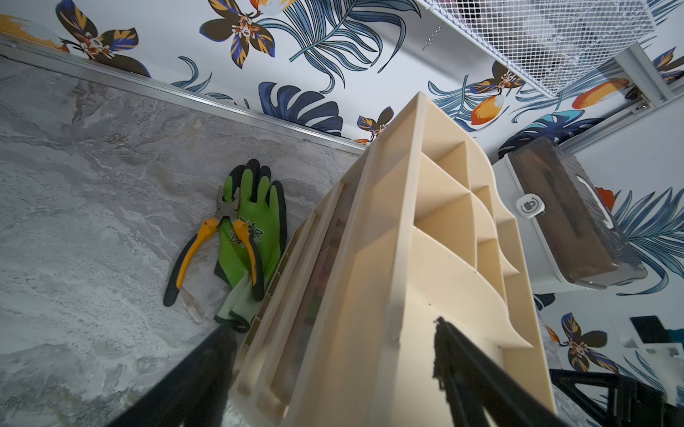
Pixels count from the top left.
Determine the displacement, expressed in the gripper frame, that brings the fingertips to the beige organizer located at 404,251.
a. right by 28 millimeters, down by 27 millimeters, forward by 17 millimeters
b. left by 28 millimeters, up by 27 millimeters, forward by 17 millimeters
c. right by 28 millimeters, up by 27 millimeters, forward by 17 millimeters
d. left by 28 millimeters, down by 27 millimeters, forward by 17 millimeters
c
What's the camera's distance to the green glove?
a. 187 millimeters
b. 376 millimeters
b
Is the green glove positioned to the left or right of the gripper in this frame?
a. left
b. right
a
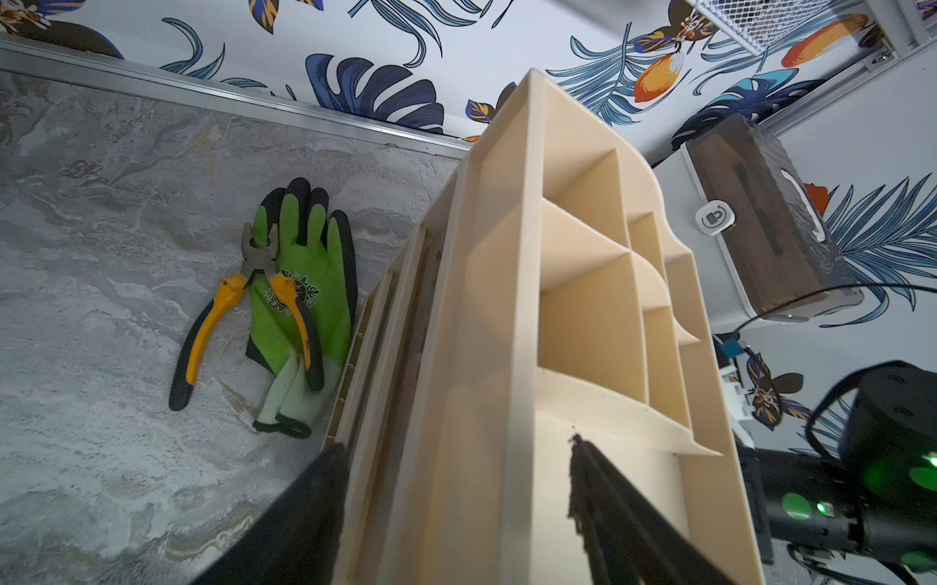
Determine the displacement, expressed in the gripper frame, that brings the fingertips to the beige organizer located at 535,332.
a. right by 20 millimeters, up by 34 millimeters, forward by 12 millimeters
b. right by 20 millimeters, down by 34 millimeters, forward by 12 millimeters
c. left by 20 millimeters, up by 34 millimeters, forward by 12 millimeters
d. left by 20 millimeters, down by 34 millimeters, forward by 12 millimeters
a
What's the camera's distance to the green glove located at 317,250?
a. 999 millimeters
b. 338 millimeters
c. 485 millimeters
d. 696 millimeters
b
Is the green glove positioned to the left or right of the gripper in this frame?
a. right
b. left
b
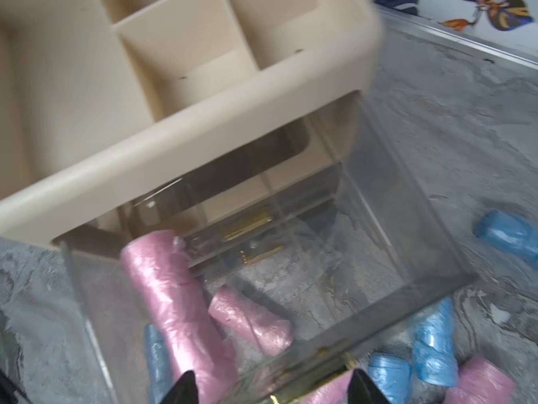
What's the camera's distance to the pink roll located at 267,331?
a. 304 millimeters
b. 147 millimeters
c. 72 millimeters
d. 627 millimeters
a
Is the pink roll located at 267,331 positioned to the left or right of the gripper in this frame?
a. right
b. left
b
